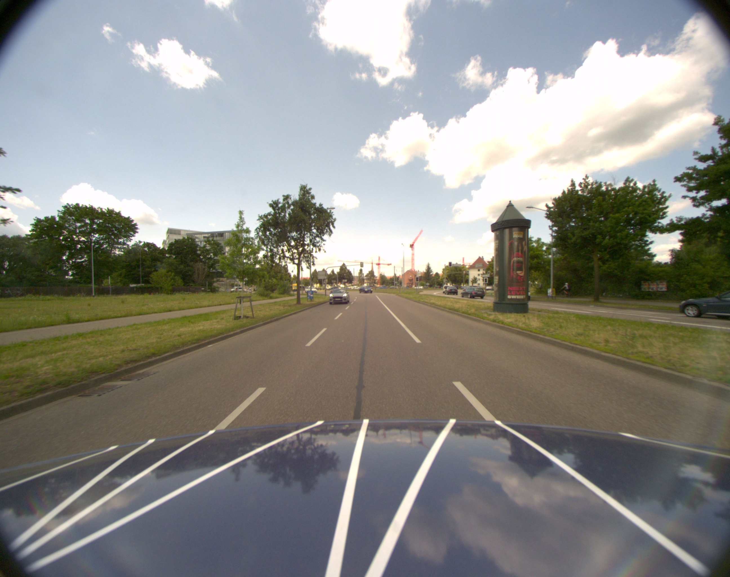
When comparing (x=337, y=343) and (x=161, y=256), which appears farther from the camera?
(x=161, y=256)

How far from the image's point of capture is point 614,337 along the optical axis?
659 centimetres

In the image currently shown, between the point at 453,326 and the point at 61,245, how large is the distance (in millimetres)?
80992

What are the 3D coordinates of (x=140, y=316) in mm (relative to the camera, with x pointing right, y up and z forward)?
(-12520, -1392, 14240)

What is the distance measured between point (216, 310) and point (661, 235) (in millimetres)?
32376

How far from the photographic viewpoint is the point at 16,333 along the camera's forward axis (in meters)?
9.30

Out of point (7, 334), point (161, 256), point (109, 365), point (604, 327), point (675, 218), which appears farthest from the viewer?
point (161, 256)

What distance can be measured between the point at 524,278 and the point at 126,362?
14.2m

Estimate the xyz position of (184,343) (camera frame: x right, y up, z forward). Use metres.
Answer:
(-5.44, -1.54, 7.64)

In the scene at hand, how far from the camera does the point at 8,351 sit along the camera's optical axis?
671 centimetres

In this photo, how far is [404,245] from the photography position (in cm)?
5100

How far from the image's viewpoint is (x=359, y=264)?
4658 centimetres

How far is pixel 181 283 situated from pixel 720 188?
267ft

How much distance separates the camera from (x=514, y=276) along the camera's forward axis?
38.8 feet

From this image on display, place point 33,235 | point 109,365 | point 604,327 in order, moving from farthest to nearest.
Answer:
point 33,235 → point 604,327 → point 109,365

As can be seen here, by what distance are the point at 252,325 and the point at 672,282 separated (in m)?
31.8

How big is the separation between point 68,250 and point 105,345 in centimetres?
6825

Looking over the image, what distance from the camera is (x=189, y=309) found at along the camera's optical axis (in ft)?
59.5

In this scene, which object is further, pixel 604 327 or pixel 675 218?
pixel 675 218

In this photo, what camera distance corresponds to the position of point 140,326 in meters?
10.9

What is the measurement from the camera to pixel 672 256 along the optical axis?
2105cm

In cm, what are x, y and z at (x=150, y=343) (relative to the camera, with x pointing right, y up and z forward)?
(-655, -158, 778)

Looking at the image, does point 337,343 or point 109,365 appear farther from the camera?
point 337,343
